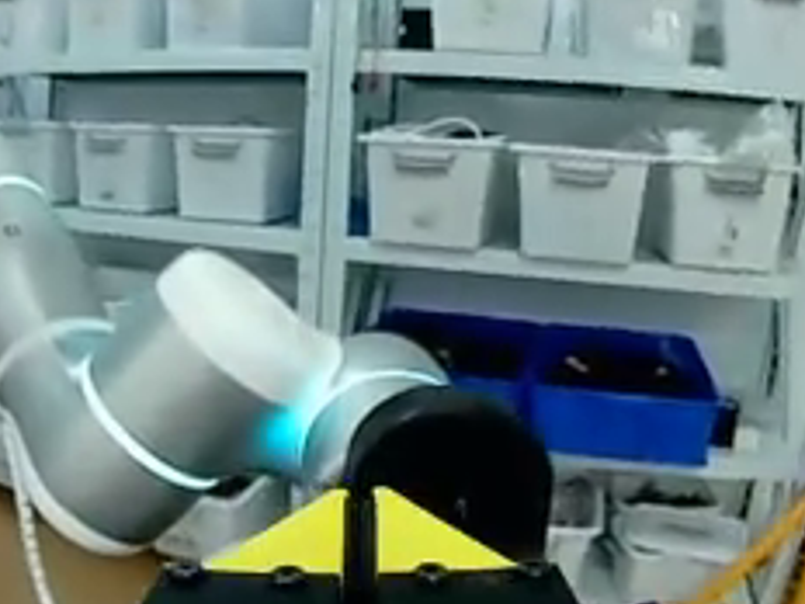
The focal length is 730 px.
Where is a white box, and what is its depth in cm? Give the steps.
Position in the image: (230, 168)
Edge pixels: (235, 126), (235, 220)
Span in pixels = 220 - 126 = 94 px
Physical span ≈ 22.5 cm
Distance = focal length × physical span / span in pixels = 730 × 22.5 / 94 = 174.7 cm
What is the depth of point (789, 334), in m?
1.781
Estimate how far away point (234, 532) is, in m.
1.634
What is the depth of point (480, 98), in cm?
194.5
